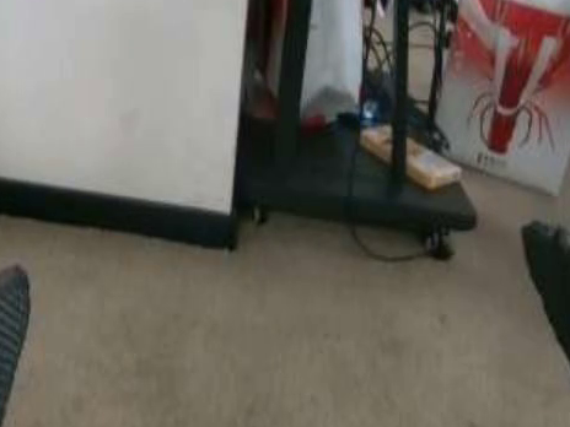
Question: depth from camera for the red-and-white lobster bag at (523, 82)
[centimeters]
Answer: 130.0 centimeters

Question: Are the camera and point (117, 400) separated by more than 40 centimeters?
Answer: Yes

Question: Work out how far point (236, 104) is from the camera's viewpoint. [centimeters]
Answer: 87.9 centimeters

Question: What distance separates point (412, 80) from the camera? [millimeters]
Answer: 1678 millimeters

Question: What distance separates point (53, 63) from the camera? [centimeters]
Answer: 84.6 centimeters

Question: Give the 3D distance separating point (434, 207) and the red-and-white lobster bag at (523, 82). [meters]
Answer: 0.426 meters

